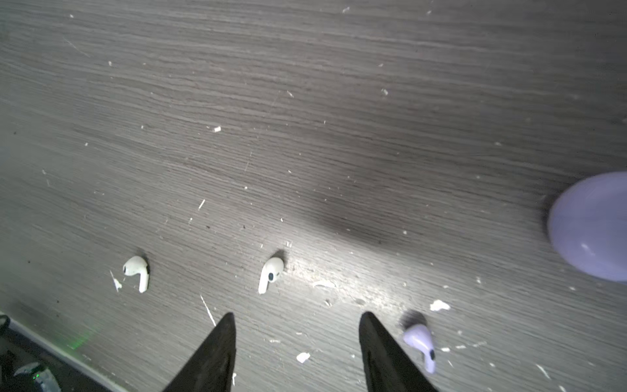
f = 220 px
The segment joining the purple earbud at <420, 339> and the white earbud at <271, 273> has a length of 0.102 meters.
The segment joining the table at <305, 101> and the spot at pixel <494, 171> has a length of 0.120 meters.
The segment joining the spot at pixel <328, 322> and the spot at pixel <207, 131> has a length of 0.164 meters.
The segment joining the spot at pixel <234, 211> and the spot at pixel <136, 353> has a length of 0.182 meters.
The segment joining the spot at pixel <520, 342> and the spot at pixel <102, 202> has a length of 0.336 meters.
